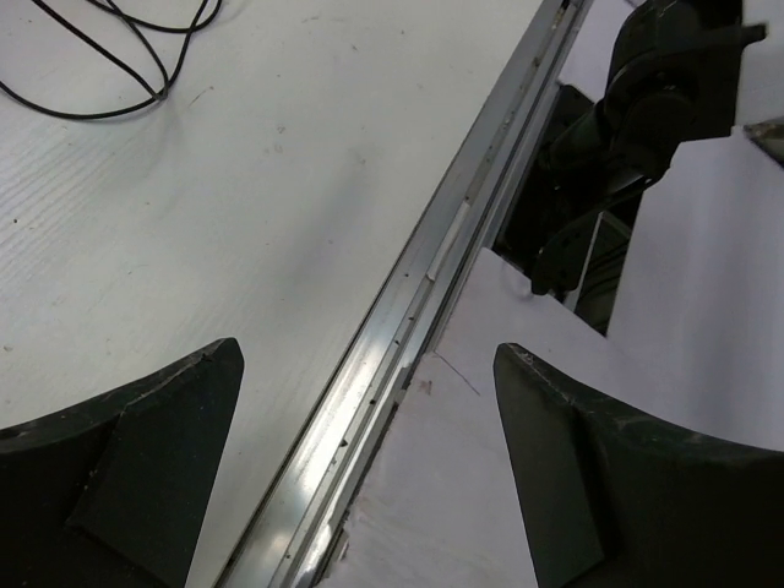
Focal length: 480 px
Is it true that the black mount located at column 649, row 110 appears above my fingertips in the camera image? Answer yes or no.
yes
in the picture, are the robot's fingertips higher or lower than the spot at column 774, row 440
higher
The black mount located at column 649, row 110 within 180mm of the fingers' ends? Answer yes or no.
no
